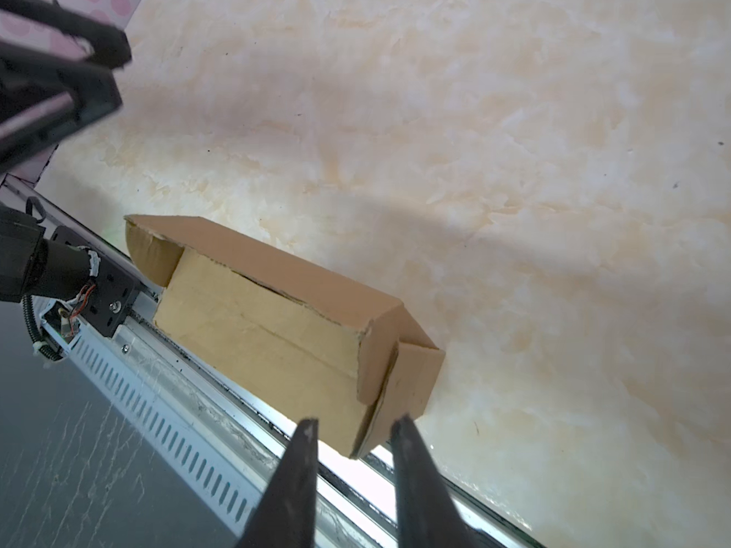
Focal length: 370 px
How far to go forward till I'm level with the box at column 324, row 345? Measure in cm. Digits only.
7.8
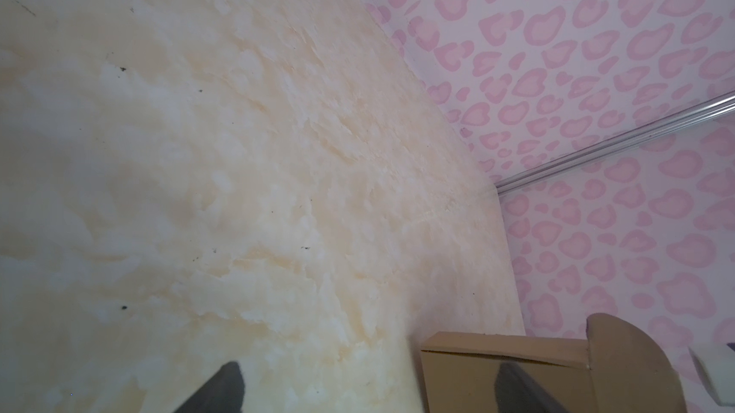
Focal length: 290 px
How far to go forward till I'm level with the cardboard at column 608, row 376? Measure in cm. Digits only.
6.6
